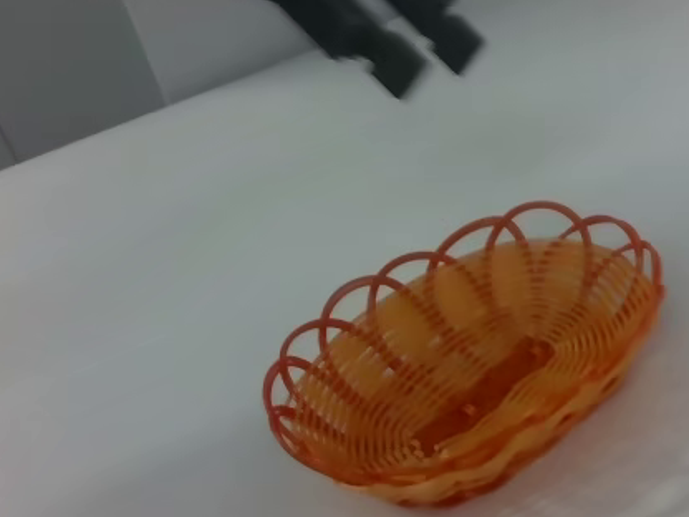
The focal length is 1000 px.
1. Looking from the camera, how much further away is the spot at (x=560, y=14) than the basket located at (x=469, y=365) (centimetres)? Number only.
35.9
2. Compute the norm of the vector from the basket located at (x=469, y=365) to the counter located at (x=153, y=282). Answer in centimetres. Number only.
25.6
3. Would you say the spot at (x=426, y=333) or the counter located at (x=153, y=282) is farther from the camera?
counter located at (x=153, y=282)
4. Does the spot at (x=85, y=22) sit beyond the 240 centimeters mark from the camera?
no
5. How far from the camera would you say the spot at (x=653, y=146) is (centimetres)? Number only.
62.3
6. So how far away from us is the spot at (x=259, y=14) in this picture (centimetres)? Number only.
92.1
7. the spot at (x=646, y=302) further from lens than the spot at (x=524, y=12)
no
